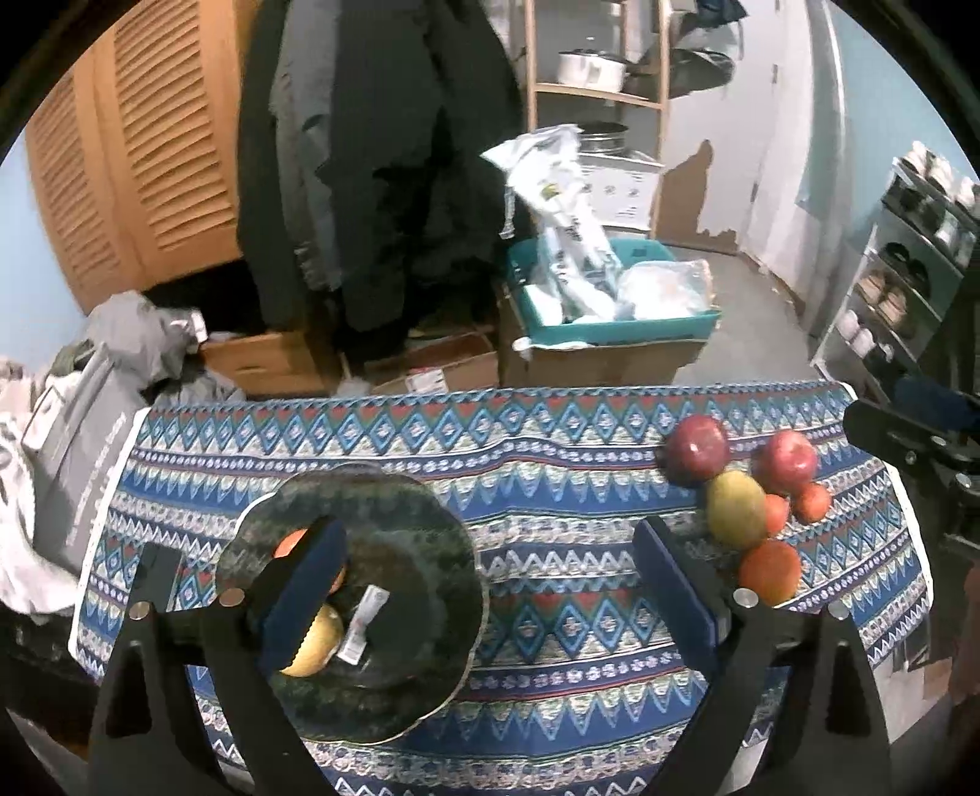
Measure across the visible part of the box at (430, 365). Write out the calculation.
Physical size ≈ 29.1 cm
Opposite edges: (365, 372), (497, 358)
Size in the image = sqrt((497 - 365)^2 + (372 - 358)^2) = 133 px
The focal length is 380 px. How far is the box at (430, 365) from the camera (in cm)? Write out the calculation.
Depth = focal length * physical size / size in the image = 380 * 29.1 / 133 = 83.1 cm
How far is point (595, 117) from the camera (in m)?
0.754
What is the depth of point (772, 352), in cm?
107.0
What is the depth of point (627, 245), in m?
0.717
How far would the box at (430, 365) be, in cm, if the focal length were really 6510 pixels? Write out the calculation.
Depth = focal length * physical size / size in the image = 6510 * 29.1 / 133 = 1424.4 cm
